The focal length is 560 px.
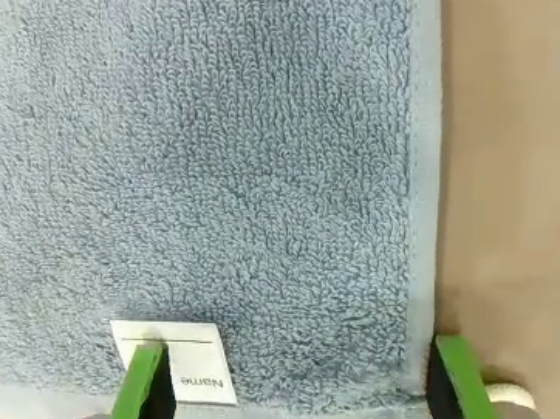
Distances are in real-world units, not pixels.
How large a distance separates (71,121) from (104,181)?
0.017 m

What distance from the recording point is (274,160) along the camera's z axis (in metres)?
0.130

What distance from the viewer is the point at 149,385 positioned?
0.125 m

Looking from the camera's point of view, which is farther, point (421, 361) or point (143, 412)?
point (421, 361)

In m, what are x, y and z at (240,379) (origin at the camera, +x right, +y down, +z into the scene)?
(-0.012, 0.049, 0.157)

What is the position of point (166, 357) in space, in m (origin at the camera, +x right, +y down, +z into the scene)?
(-0.030, 0.039, 0.143)

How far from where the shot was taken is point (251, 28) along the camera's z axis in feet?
0.391

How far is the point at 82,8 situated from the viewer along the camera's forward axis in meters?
0.121

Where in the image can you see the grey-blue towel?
(116, 105)

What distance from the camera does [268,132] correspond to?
127 mm

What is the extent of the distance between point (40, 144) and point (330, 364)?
0.319ft

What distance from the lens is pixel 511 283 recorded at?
134 mm

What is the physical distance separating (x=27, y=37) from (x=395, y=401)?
0.140m

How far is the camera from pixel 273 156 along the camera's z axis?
0.129 m

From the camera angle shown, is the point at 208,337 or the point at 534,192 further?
the point at 208,337

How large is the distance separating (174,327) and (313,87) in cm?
7.6

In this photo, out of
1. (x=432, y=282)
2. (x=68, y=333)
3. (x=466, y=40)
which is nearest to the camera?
(x=466, y=40)

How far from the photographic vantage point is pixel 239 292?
0.145 metres
